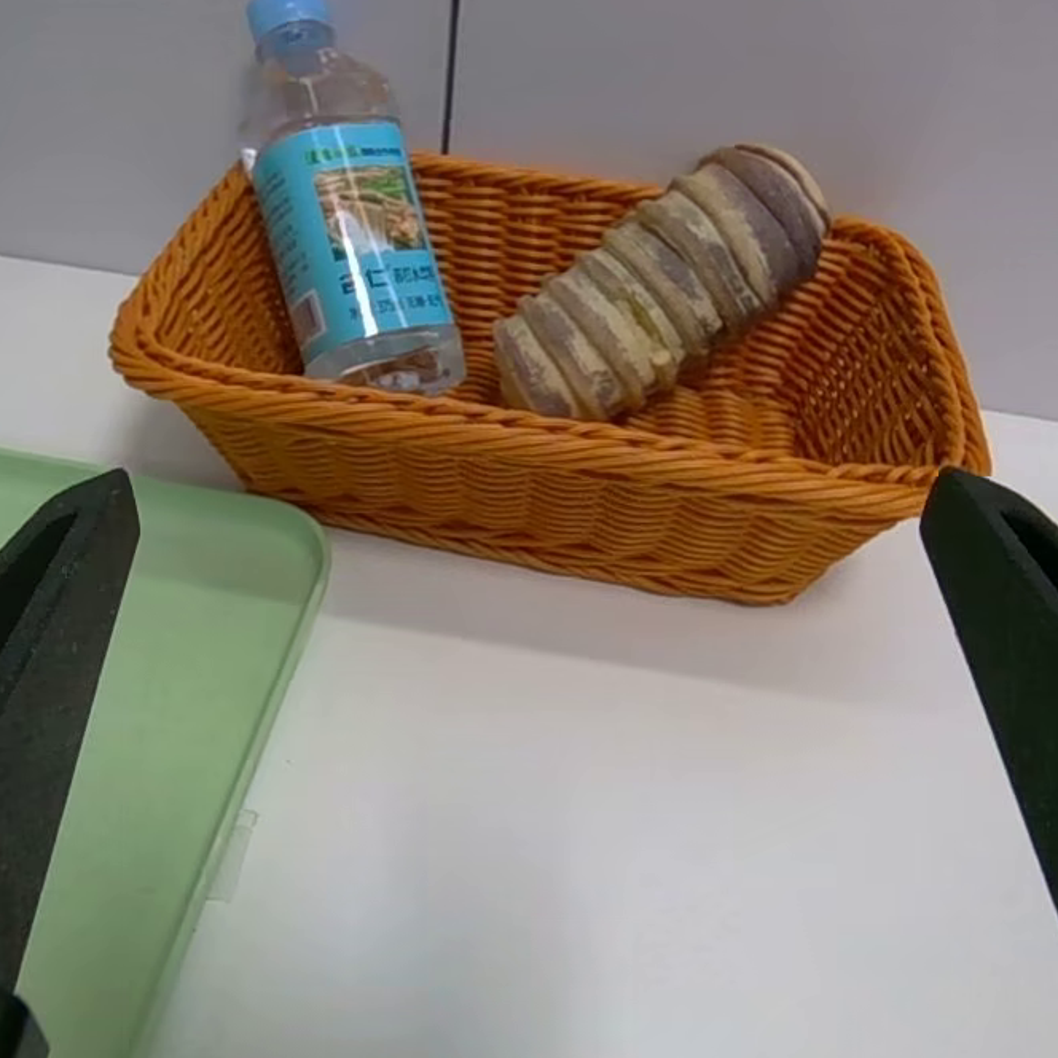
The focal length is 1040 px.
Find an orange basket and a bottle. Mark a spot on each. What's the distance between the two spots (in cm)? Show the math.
Orange basket: pixel (708, 497), depth ≈ 32.7 cm
Bottle: pixel (319, 136), depth ≈ 39.4 cm
Offset across the image ≈ 19.2 cm
Depth offset = 39.4 − 32.7 = 6.7 cm
Distance = √(offset across the image² + depth offset²) = √(19.2² + 6.7²) = 20.3 cm
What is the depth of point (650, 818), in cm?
32.9
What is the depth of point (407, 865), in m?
0.31
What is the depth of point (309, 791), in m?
0.33
